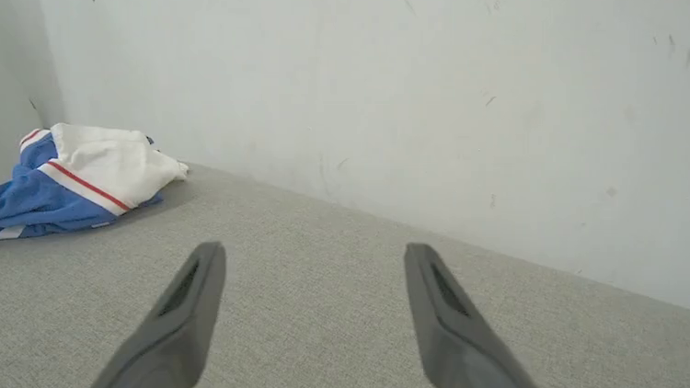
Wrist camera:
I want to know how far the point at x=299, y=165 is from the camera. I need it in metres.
0.731 m

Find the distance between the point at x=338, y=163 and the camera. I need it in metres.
0.691 m

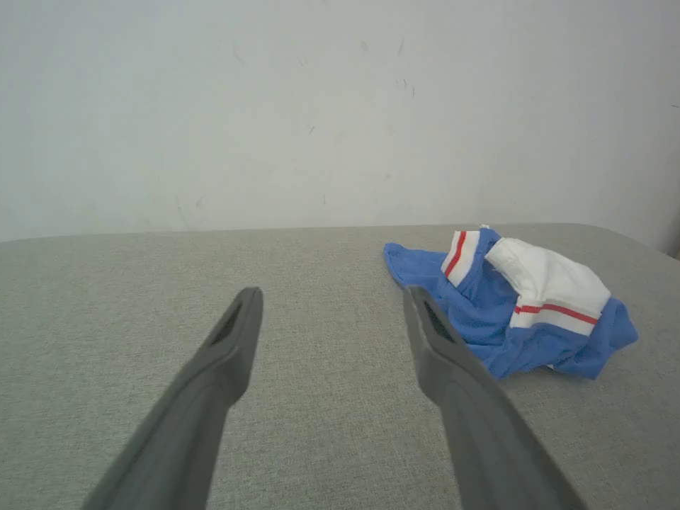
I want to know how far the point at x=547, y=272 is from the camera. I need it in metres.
0.248 m

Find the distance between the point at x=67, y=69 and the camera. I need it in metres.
0.496 m

